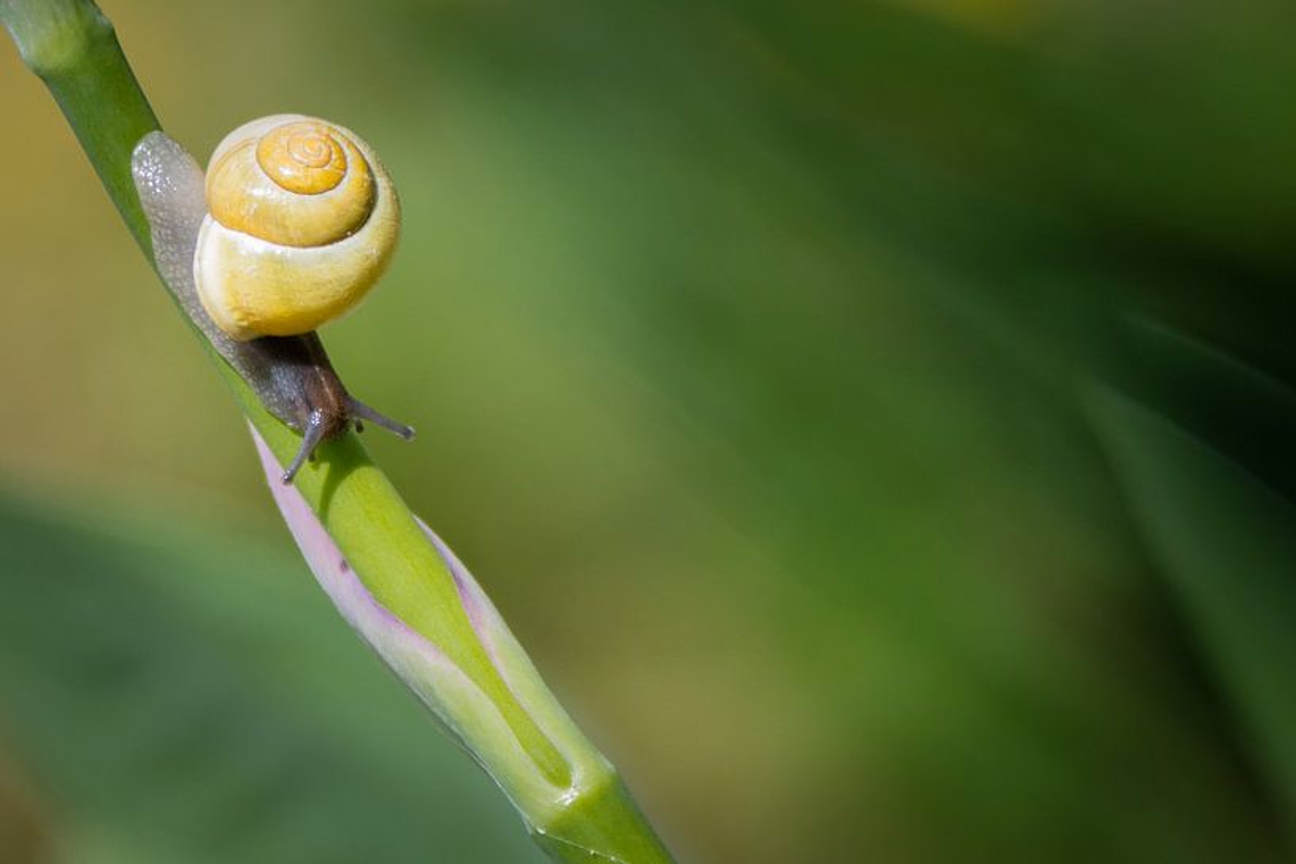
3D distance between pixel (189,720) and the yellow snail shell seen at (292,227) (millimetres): 46
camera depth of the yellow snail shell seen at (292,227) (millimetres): 179
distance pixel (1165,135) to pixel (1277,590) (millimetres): 33
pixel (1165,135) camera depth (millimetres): 155
